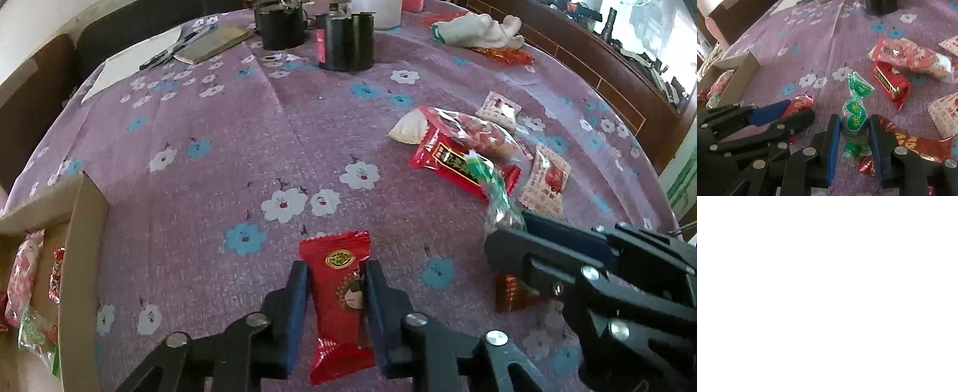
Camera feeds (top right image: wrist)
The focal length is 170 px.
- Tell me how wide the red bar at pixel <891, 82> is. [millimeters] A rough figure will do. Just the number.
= 23
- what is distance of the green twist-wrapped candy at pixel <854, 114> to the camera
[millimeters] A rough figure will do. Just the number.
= 117
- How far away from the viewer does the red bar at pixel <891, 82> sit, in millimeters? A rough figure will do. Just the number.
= 147
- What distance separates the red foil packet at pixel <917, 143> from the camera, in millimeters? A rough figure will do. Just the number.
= 106
